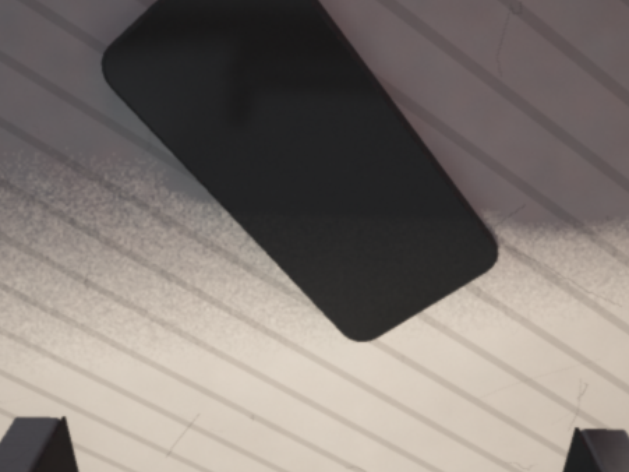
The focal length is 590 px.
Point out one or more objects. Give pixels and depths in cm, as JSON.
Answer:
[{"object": "phone", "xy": [297, 138], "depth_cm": 22.0}]

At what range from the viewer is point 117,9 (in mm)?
209

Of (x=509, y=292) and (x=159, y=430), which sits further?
(x=159, y=430)

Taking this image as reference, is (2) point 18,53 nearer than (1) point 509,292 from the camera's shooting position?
Yes

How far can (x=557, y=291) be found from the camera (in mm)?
257

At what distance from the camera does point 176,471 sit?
31.6cm

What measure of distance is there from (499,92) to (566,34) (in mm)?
29

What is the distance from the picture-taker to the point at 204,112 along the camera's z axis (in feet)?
0.710

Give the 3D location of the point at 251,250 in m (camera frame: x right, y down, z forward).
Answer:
(-0.027, 0.006, 0.252)

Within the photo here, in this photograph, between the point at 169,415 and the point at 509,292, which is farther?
the point at 169,415

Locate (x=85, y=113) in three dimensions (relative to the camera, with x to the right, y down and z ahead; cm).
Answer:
(-8.7, -4.7, 22.7)

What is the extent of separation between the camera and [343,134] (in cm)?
21.9

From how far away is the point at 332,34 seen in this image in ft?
0.664

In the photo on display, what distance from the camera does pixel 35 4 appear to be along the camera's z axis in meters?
0.209

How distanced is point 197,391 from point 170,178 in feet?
0.365

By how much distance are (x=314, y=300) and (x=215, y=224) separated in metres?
0.053

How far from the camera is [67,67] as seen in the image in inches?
8.61

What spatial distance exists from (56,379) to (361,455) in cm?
15.6
